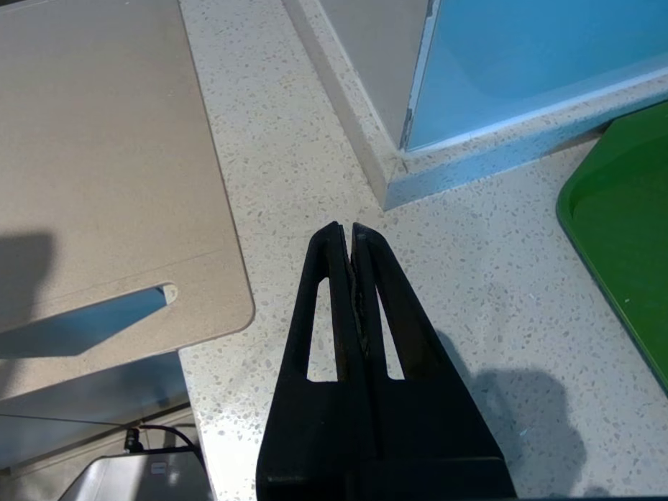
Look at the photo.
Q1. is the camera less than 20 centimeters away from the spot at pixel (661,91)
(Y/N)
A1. N

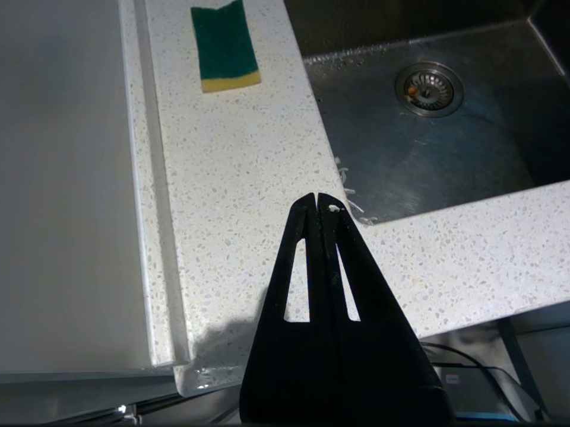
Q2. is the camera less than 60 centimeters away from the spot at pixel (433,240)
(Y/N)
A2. Y

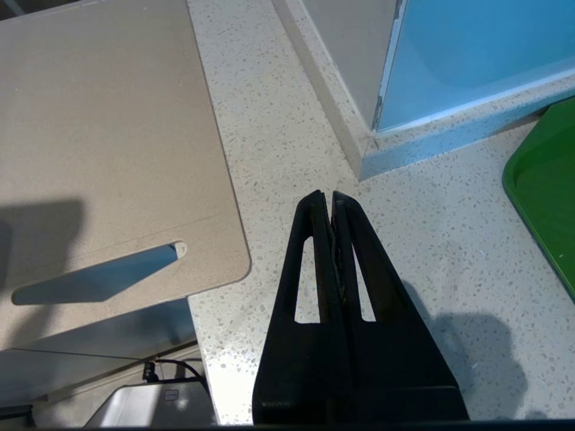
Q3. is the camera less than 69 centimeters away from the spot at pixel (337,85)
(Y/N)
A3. Y

